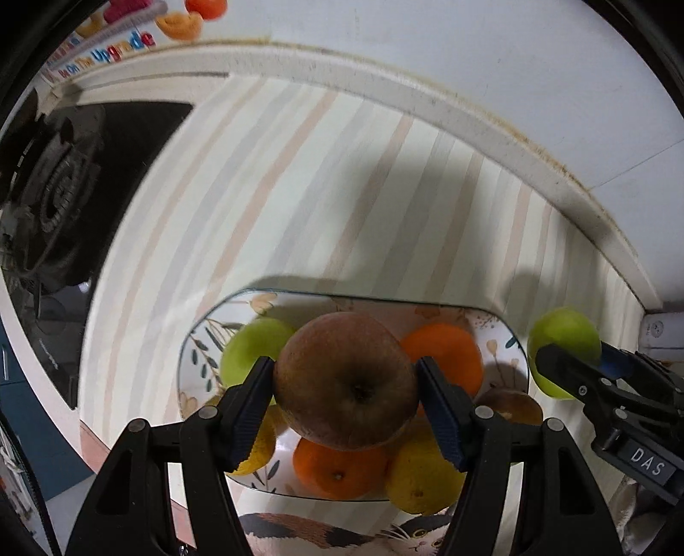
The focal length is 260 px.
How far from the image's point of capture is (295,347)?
0.096 meters

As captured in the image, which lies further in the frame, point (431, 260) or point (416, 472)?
point (431, 260)

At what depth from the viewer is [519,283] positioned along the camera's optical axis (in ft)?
0.672

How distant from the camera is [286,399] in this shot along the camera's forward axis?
3.45 inches

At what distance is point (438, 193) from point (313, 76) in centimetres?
17.4

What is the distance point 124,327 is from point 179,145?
7.49 inches

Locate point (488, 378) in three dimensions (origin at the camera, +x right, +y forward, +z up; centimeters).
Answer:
(11.9, 18.5, -7.2)

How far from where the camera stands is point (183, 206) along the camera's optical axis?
0.197m

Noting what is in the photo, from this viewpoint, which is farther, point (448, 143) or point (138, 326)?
point (448, 143)

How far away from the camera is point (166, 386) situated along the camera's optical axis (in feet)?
0.598

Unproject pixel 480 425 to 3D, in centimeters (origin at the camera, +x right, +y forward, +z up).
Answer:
(4.1, 6.4, -4.0)

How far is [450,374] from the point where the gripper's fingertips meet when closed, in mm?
64

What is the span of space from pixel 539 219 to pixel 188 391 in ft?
1.173

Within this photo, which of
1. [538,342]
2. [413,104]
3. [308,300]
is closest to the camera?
[538,342]

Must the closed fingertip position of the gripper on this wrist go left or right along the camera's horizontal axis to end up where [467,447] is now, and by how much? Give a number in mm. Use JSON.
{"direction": "right", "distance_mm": 37}

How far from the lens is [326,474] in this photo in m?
0.131

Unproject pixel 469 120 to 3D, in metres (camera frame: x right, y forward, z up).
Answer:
(0.115, 0.184, 0.156)

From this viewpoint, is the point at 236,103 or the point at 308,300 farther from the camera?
the point at 236,103

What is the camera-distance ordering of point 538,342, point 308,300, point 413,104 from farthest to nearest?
1. point 413,104
2. point 308,300
3. point 538,342

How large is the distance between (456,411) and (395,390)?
23mm

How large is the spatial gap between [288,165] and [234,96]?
126 millimetres

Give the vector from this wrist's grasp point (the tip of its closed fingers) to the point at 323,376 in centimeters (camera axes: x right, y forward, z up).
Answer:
(-0.7, -4.7, 0.6)

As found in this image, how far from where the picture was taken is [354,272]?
0.199m

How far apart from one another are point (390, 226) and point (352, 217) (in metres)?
0.031

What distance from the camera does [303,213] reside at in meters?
0.201

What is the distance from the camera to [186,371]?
0.160 m

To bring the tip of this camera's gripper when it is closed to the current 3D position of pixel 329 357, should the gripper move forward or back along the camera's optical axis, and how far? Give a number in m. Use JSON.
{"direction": "back", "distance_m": 0.043}
